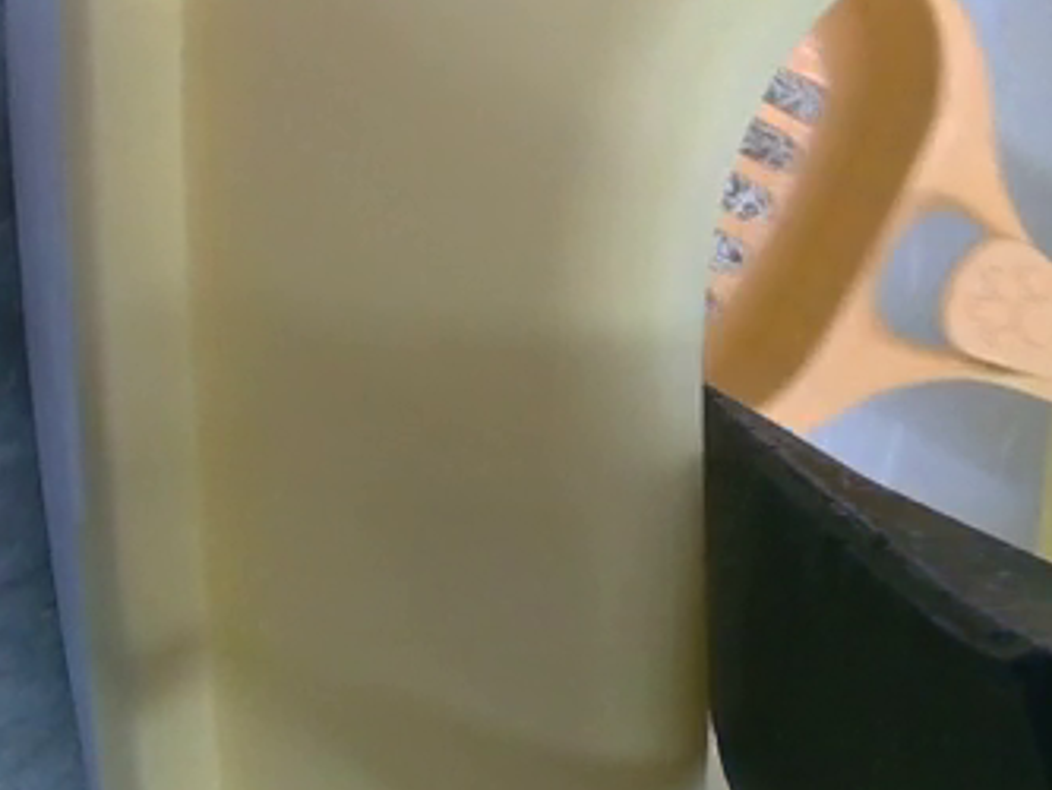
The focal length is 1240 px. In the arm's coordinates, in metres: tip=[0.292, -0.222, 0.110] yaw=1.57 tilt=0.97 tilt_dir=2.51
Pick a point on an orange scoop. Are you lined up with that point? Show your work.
Orange scoop: at (873, 137)
Spot straight below the gripper: (309, 404)
Error right in the image ≈ 0.118 m
Error up in the image ≈ 0.029 m
Image right, in the arm's axes = (cos(yaw), sin(yaw)) = (cos(1.57), sin(1.57)) = (0.001, 1.000)
Image up, in the arm's axes = (-sin(yaw), cos(yaw)) = (-1.000, 0.001)
Move = error right × image right + error up × image up = 0.118 × (0.001, 1.000) + 0.029 × (-1.000, 0.001) = (-0.029, 0.118) m
Target = tip + move = (0.292, -0.222) + (-0.029, 0.118) = (0.263, -0.104) m
Distance to move = √((-0.029)² + 0.118²) = 0.122 m
Lined up (within 0.02 m)? 0.122 ≥ 0.02, so no
